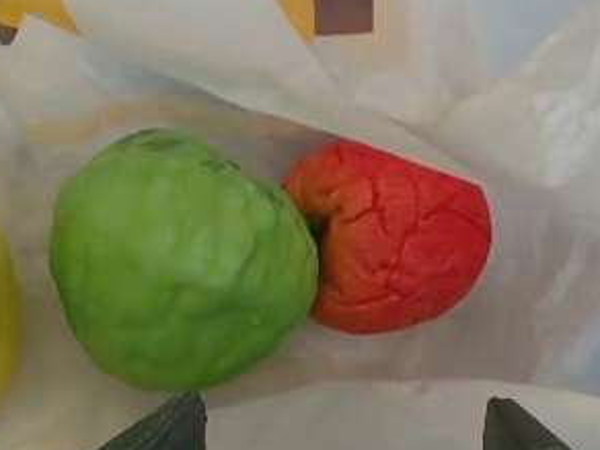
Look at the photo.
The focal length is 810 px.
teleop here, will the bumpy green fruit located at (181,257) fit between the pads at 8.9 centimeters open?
yes
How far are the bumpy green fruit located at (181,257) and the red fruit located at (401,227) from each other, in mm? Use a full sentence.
The Euclidean distance from the bumpy green fruit located at (181,257) to the red fruit located at (401,227) measures 65 millimeters.
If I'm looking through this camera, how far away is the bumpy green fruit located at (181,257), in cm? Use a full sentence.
The bumpy green fruit located at (181,257) sits 20.4 centimeters from the camera.
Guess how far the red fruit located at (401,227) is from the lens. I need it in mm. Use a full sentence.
From the viewpoint of this photo, the red fruit located at (401,227) is 234 millimeters away.
